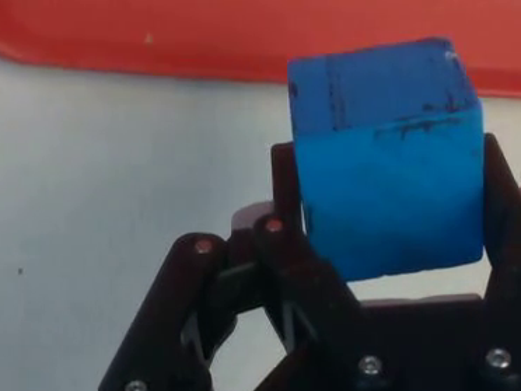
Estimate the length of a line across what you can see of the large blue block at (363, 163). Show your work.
True span ≈ 4.2 cm
Opposite edges: (298, 173), (484, 147)
Apparent span = √((484 - 298)² + (173 - 147)²) = 188 px
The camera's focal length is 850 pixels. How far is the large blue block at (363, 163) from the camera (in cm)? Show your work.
Depth = focal length · true span / apparent span = 850 · 4.2 / 188 = 19.0 cm
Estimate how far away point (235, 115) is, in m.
0.378
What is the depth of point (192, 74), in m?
0.355
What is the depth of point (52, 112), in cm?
36.9
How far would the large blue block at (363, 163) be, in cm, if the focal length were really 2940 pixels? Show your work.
Depth = focal length · true span / apparent span = 2940 · 4.2 / 188 = 65.7 cm
